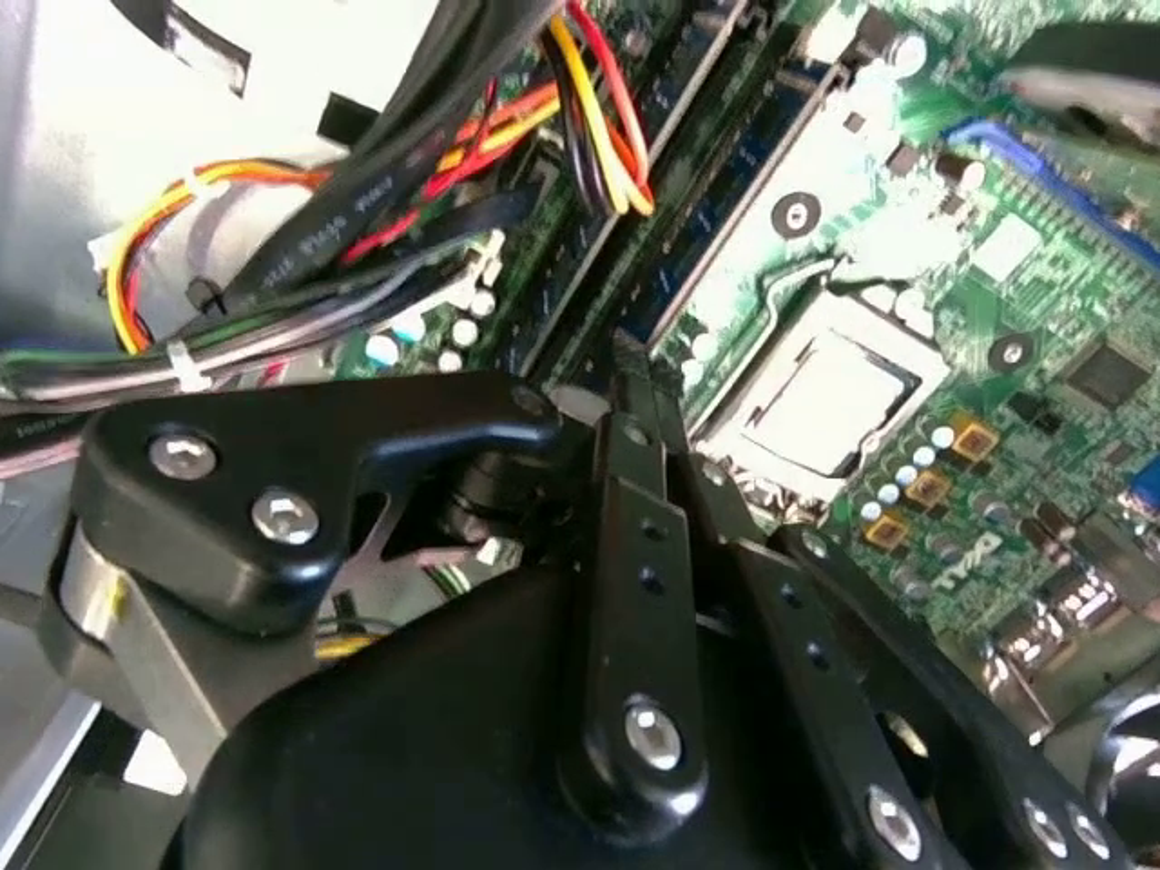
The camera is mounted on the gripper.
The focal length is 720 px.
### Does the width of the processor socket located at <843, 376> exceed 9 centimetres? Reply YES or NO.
NO.

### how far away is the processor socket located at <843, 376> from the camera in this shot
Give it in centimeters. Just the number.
18.6

